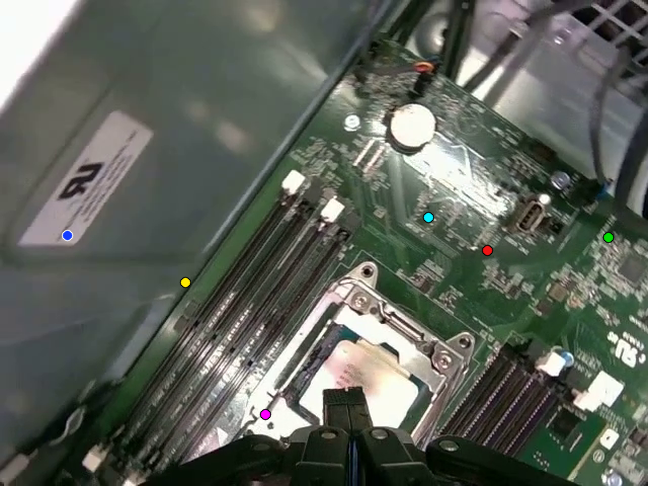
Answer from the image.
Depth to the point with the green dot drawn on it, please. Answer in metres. approx. 0.186 m
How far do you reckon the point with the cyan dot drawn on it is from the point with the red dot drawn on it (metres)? approx. 0.031 m
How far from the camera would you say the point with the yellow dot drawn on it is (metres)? approx. 0.184 m
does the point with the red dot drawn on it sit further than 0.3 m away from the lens no
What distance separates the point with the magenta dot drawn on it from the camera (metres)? approx. 0.183 m
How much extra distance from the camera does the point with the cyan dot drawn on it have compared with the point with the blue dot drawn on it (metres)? approx. 0.105 m
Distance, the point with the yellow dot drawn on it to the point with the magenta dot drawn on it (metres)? approx. 0.070 m
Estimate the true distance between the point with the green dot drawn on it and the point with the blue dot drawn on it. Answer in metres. approx. 0.214 m
